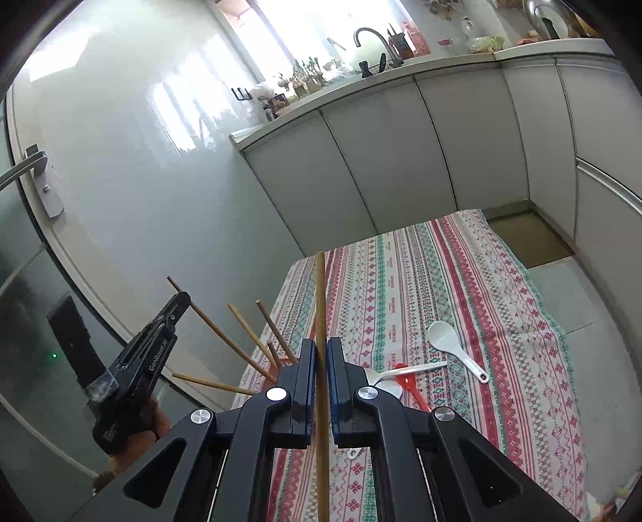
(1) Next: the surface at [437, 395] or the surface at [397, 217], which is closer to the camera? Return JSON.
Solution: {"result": "surface at [437, 395]"}
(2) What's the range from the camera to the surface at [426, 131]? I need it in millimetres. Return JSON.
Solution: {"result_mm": 792}
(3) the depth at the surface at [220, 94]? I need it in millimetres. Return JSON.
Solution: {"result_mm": 887}
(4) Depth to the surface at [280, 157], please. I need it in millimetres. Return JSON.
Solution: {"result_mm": 987}
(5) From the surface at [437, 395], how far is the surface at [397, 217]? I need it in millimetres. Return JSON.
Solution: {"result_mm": 919}
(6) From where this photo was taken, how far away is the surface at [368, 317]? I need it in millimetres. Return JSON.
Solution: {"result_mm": 492}
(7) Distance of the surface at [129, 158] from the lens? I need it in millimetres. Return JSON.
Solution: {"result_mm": 483}
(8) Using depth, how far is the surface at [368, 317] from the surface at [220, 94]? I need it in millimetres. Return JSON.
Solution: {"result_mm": 1232}
